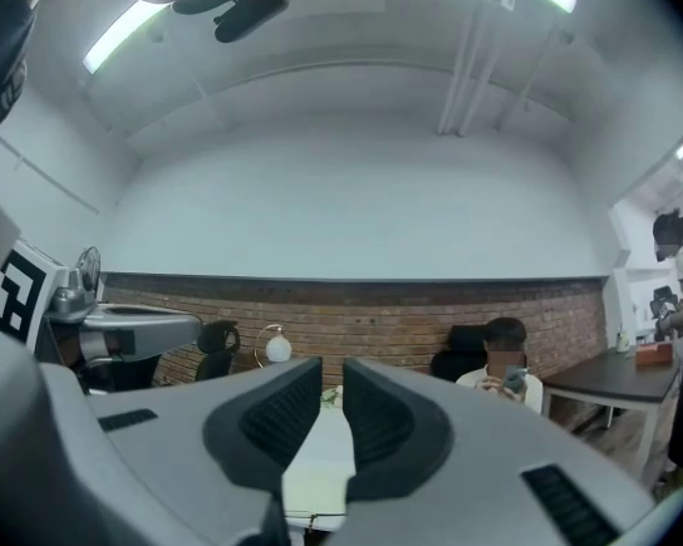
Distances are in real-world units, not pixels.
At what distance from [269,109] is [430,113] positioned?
1615mm

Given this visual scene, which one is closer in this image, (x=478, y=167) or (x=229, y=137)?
(x=478, y=167)

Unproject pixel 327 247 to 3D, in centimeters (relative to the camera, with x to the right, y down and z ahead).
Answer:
(-8.6, -15.0, 111.4)

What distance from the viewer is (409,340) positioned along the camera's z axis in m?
1.075

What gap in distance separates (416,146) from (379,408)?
176.9 cm

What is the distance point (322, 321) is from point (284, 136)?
161.8 cm

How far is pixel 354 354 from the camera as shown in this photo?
107.1 centimetres

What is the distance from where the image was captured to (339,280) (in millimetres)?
1105

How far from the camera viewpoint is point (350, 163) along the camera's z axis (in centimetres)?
128.9

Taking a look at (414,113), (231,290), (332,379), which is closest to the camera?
(332,379)

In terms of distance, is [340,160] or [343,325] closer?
[343,325]

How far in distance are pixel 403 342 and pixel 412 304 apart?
0.235m

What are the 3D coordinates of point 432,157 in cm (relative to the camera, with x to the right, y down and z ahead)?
(73.4, -91.1, 128.5)

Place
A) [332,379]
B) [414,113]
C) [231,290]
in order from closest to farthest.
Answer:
[332,379] < [231,290] < [414,113]

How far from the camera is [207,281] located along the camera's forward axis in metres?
1.246

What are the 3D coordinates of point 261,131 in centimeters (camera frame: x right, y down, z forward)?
(-76.8, -138.9, 148.2)

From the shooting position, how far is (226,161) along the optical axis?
4.593 feet

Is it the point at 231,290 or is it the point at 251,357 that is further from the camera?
the point at 231,290

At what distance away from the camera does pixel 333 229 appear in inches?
45.12

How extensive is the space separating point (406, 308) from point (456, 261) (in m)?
0.416

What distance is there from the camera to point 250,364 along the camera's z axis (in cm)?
107.4

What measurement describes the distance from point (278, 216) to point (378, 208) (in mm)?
668

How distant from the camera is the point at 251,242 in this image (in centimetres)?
115.2
